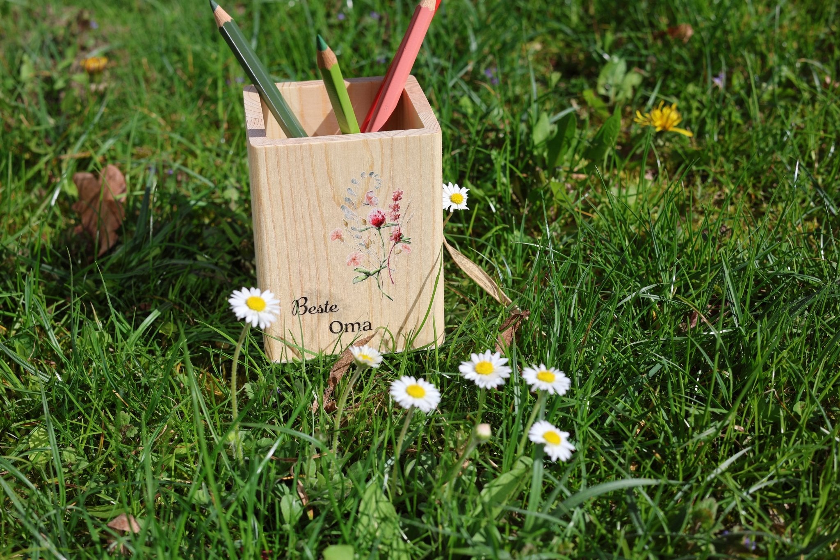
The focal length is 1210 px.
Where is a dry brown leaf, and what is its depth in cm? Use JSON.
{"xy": [101, 206], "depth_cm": 59.9}
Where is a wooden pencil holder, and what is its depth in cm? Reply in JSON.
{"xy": [348, 222], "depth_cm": 47.3}
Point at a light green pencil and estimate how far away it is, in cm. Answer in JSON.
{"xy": [336, 88], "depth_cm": 46.5}
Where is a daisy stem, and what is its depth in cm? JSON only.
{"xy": [233, 389], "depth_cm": 45.0}
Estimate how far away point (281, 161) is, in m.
0.46
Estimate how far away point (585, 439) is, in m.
0.47
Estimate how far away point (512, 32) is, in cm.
75.8
